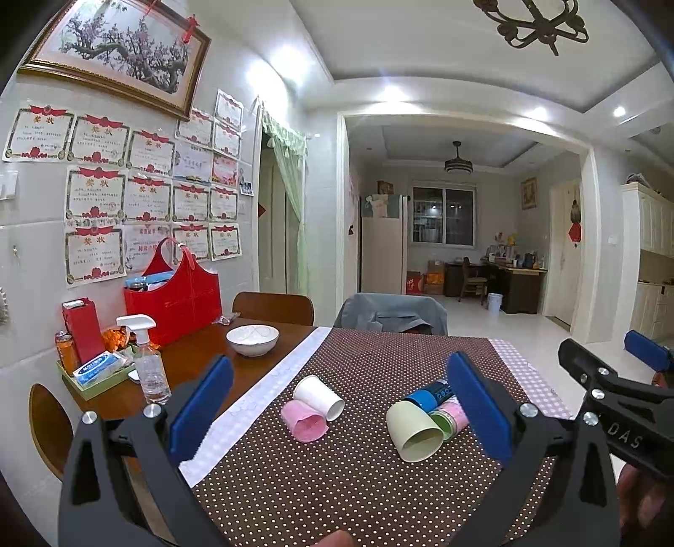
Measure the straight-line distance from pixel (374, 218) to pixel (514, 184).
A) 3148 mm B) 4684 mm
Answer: A
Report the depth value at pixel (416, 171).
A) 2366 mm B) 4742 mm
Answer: B
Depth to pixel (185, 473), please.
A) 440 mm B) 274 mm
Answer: B
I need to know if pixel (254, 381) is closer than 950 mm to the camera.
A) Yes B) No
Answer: A
